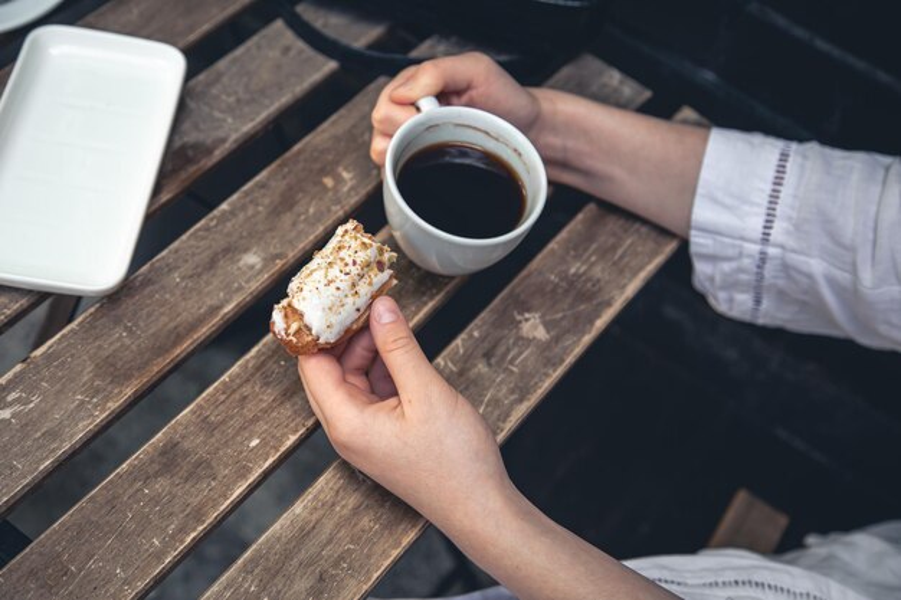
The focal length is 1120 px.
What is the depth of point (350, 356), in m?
0.60
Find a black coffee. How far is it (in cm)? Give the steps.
Position in the image: (462, 190)
Edge pixels: (400, 169), (523, 210)
Size in pixels = √((523 - 400)² + (210 - 169)²) = 130 px
Physical size ≈ 7.1 cm
Depth = focal length × physical size / size in pixels = 1120 × 7.1 / 130 = 61.2 cm
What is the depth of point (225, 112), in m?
0.66
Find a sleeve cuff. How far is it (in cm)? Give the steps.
Position in the image: (740, 220)
Edge pixels: (731, 317), (747, 134)
Size in pixels = √((747 - 731)² + (317 - 134)²) = 184 px
Physical size ≈ 10.9 cm
Depth = focal length × physical size / size in pixels = 1120 × 10.9 / 184 = 66.3 cm
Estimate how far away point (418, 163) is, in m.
0.61
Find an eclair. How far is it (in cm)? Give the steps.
Position in the image: (333, 291)
Edge pixels: (285, 348), (377, 241)
Size in pixels = √((377 - 285)² + (348 - 241)²) = 141 px
Physical size ≈ 7.2 cm
Depth = focal length × physical size / size in pixels = 1120 × 7.2 / 141 = 57.2 cm
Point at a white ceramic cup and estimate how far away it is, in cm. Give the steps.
Position in the image: (465, 133)
Edge pixels: (445, 274), (472, 108)
Size in pixels = √((472 - 445)² + (274 - 108)²) = 168 px
Physical size ≈ 9.0 cm
Depth = focal length × physical size / size in pixels = 1120 × 9.0 / 168 = 60.0 cm
